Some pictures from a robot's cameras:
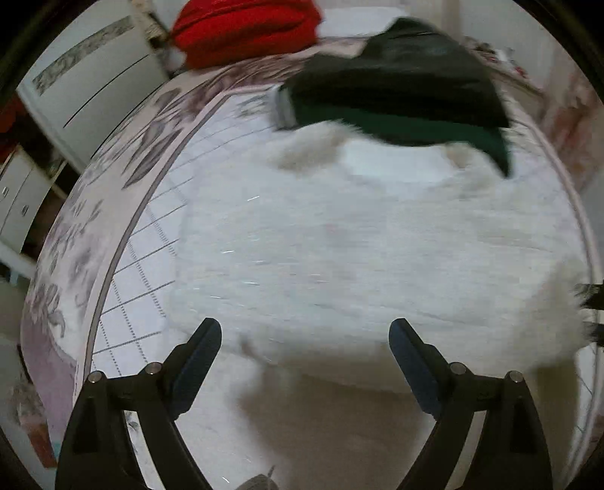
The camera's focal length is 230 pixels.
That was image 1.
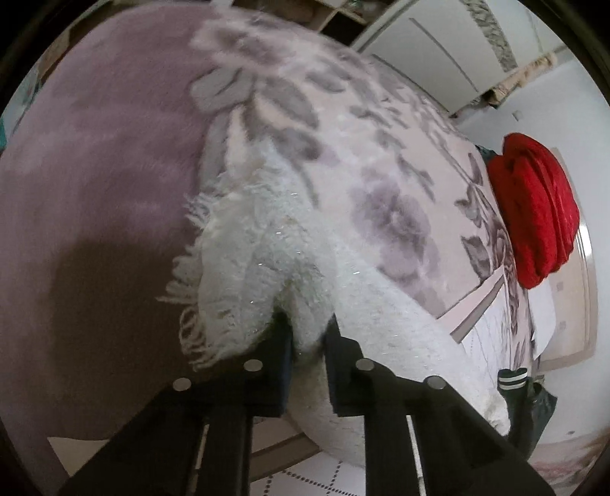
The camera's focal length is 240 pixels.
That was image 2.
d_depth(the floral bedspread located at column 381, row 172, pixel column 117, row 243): 5.1 inches.
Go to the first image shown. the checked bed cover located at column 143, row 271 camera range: 9.9 inches.
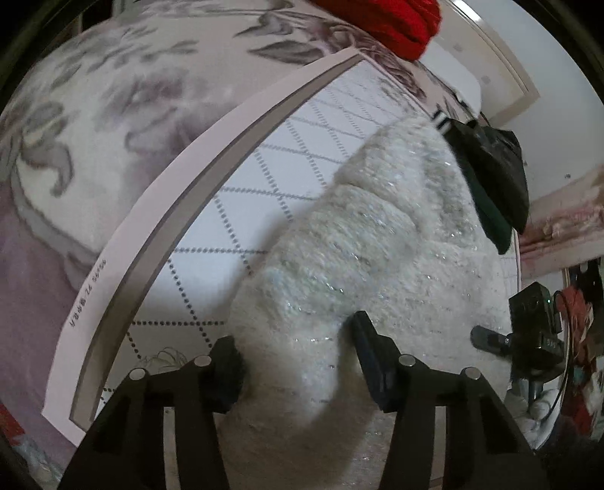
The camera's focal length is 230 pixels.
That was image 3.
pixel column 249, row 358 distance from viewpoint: 3.8 inches.
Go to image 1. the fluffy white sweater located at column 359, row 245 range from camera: 8.6 inches.
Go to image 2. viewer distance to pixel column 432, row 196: 10.7 inches.
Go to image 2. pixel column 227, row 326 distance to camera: 3.9 inches.
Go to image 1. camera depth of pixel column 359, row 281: 8.0 inches.
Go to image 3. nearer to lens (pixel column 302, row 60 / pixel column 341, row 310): Pixel column 341, row 310.
